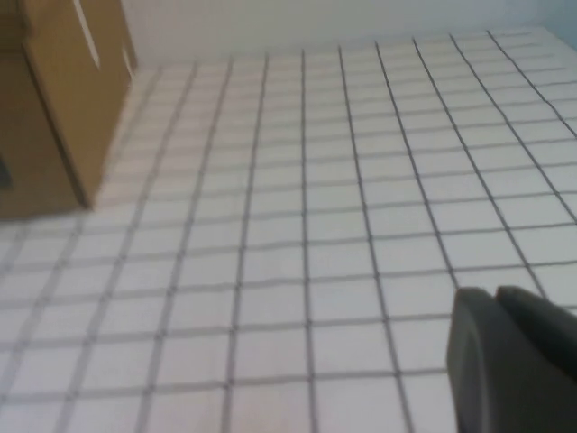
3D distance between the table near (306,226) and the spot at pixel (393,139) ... 150 millimetres
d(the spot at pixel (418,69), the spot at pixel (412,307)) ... 390 millimetres
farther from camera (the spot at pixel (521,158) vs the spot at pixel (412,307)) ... the spot at pixel (521,158)
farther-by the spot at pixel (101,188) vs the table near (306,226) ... 89 millimetres
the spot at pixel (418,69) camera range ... 639 millimetres
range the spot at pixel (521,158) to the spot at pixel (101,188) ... 370 millimetres
